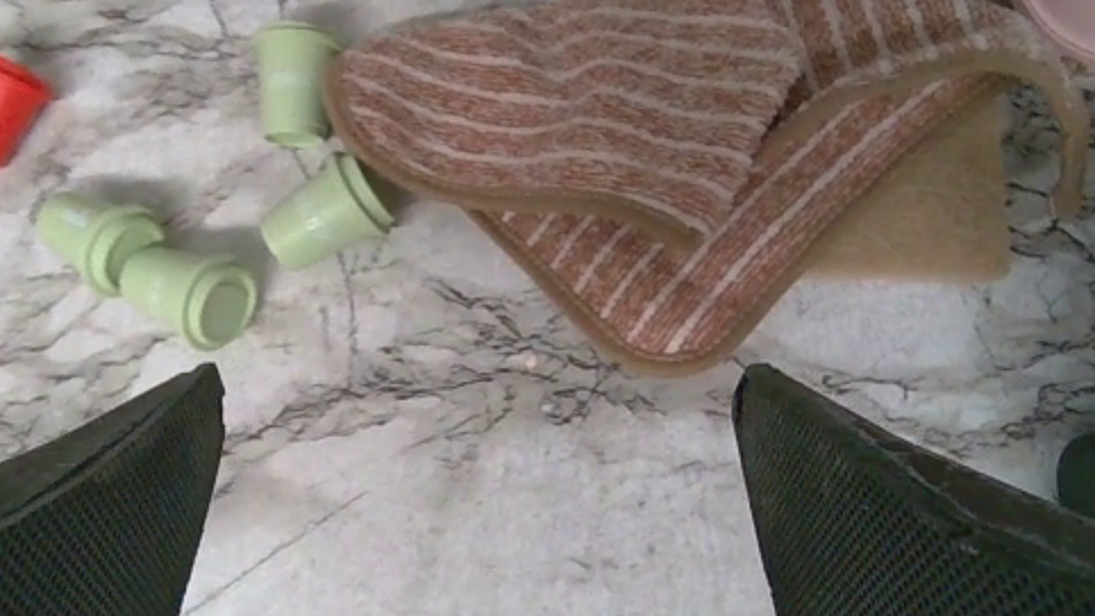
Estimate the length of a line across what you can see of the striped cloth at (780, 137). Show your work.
Real size ≈ 19.4 cm
Endpoints: (475, 218), (1061, 64)
Size in pixels = √((1061 - 475)² + (218 - 64)²) = 606 px
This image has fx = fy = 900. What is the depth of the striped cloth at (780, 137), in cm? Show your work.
Distance from the camera = focal length · real size / size in pixels = 900 · 19.4 / 606 = 28.8 cm
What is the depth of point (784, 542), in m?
0.12
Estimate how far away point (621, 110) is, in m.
0.30
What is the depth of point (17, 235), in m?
0.37
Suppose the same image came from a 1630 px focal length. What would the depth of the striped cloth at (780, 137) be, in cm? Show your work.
Distance from the camera = focal length · real size / size in pixels = 1630 · 19.4 / 606 = 52.2 cm
